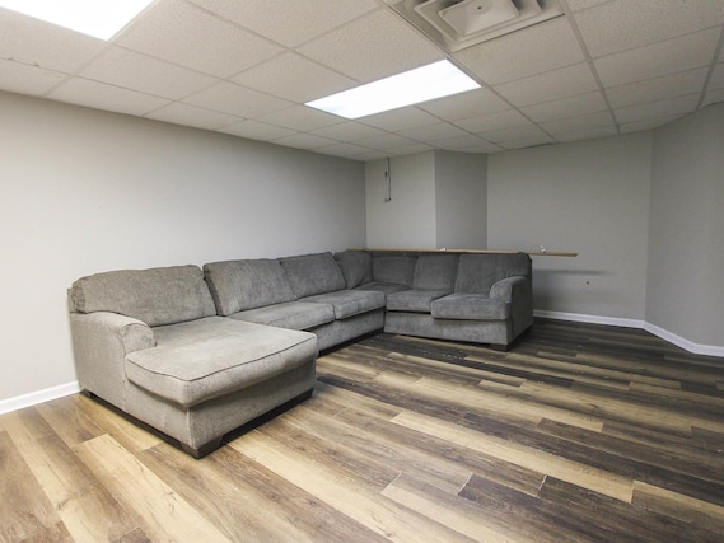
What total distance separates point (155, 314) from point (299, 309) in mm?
1135

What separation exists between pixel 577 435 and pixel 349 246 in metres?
3.79

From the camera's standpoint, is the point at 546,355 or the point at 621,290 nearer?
the point at 546,355

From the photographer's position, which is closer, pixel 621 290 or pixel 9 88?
pixel 9 88

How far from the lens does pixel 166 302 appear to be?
309cm

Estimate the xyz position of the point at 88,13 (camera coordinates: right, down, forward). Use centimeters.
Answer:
(-127, -120, 181)

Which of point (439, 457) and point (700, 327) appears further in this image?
point (700, 327)

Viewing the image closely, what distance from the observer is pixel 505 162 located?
5.15 metres

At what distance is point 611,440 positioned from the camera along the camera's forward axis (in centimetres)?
204

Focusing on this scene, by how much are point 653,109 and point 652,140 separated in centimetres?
102

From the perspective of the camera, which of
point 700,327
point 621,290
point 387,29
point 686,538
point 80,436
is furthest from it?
point 621,290

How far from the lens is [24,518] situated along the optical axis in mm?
1674

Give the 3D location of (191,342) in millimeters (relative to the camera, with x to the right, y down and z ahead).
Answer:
(-1106, 465, 2503)

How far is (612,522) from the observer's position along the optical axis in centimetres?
148

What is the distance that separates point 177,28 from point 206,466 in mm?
2200

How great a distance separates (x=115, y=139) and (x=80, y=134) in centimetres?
23

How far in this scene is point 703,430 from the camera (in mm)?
2104

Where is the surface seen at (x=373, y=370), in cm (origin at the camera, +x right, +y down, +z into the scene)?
(10, 85, 324)

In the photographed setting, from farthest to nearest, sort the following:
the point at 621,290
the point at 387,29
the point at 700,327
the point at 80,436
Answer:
the point at 621,290, the point at 700,327, the point at 80,436, the point at 387,29

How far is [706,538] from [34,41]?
12.1 feet

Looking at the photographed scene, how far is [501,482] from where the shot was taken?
1.75m

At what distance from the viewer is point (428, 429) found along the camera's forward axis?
2249mm

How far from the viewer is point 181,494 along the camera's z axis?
1773 mm
